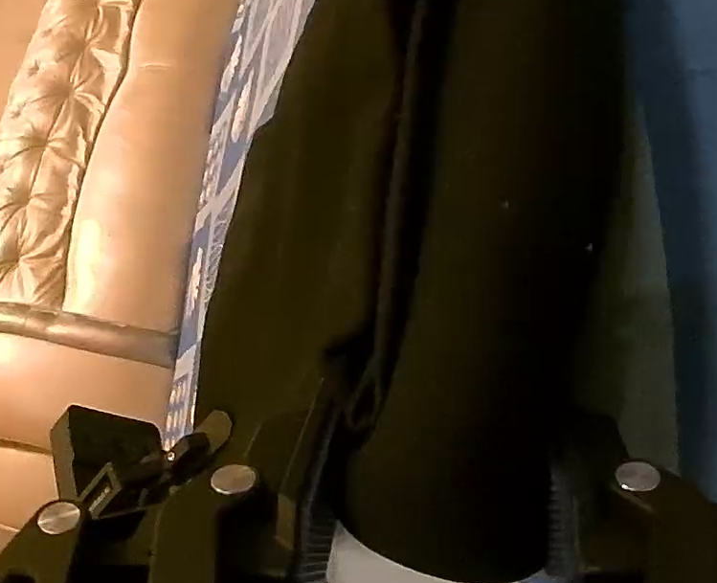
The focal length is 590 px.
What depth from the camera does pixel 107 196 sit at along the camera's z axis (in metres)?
1.22

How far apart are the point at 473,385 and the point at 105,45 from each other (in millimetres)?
1543

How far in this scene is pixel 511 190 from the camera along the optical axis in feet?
0.34

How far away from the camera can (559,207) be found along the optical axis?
103 mm

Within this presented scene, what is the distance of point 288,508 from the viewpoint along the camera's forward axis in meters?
0.08

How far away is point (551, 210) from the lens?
0.10m

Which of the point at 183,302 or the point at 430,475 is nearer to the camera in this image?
the point at 430,475

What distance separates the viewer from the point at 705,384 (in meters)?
0.11

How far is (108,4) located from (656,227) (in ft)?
5.31

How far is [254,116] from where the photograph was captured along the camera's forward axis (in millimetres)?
809

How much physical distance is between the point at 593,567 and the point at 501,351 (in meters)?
0.04

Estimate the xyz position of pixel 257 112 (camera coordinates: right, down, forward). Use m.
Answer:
(-0.146, -0.248, 0.796)

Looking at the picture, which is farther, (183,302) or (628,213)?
(183,302)

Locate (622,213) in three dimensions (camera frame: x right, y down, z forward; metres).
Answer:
(0.068, -0.019, 0.140)

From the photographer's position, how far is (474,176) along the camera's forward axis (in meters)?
0.11

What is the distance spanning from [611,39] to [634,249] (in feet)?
0.18

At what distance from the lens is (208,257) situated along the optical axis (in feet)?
3.24

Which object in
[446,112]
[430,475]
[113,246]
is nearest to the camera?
[430,475]

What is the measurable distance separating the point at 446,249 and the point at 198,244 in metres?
1.08

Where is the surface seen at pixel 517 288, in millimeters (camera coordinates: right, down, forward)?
(27, 0, 97)

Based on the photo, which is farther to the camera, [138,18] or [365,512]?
[138,18]

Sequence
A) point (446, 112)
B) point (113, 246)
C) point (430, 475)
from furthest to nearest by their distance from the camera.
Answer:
point (113, 246), point (446, 112), point (430, 475)
